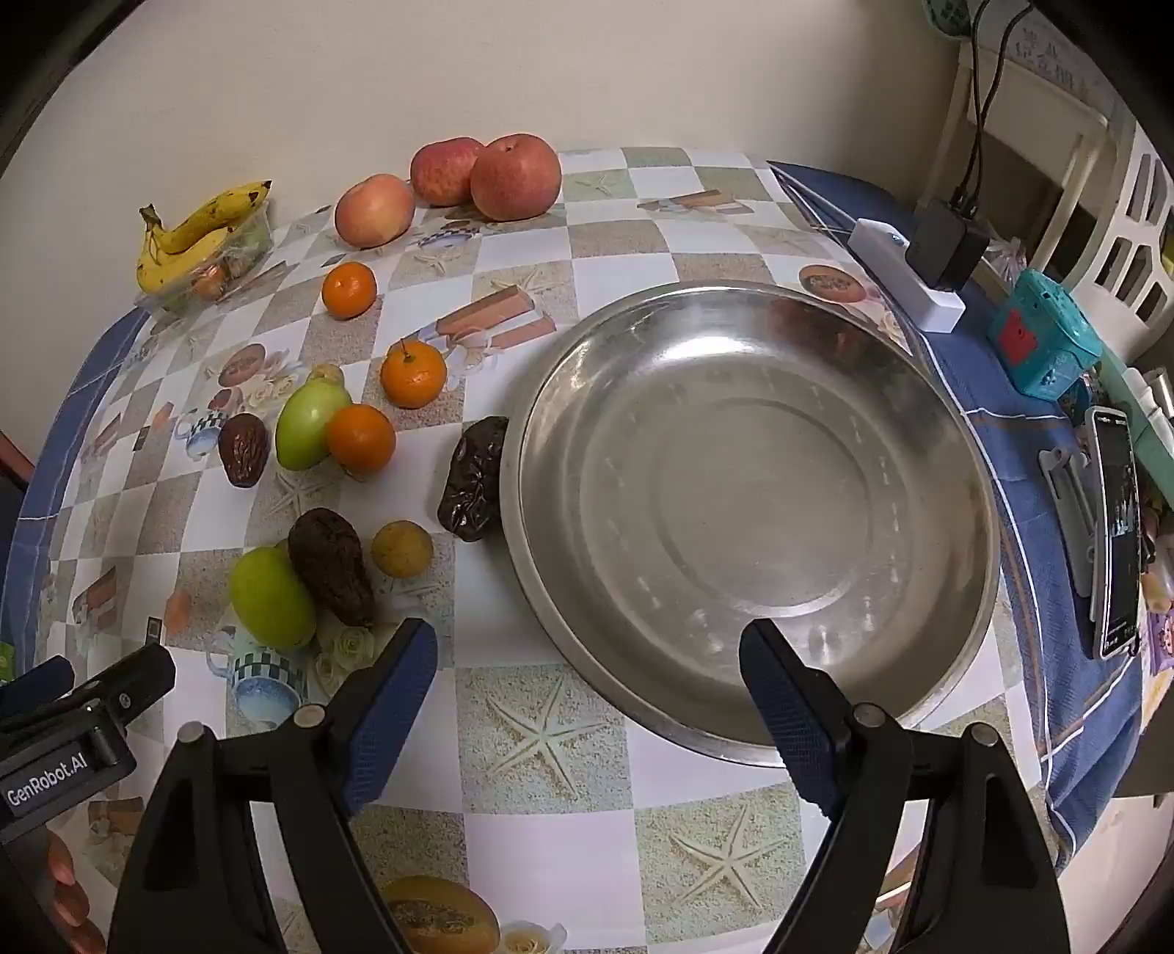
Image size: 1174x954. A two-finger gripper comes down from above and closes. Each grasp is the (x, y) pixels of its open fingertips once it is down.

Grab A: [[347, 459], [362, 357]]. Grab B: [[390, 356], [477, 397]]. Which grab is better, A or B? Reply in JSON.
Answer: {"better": "B", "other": "misses"}

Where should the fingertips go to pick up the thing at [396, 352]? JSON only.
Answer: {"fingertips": [[374, 412], [464, 362]]}

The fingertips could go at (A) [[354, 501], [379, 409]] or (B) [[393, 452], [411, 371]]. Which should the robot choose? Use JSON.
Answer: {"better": "A", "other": "finger_hits_object"}

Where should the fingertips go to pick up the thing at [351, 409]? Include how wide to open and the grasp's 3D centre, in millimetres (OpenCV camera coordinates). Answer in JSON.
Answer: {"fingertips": [[323, 488], [366, 387]], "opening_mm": 66, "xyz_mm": [-130, -38, 218]}

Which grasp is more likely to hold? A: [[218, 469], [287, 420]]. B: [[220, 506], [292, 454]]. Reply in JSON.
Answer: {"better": "A", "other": "slips"}

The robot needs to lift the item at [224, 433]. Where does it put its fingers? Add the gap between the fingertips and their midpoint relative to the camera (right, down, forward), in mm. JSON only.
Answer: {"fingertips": [[223, 497], [282, 417]], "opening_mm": 63, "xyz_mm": [-203, -29, 219]}

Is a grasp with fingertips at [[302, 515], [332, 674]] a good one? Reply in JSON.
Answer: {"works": true}

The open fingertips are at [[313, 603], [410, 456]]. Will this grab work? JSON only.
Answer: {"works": false, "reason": "finger_hits_object"}

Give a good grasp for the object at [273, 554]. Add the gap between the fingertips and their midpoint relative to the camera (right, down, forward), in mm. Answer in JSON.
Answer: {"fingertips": [[299, 677], [322, 503]], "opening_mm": 86, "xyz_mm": [-130, 38, 180]}

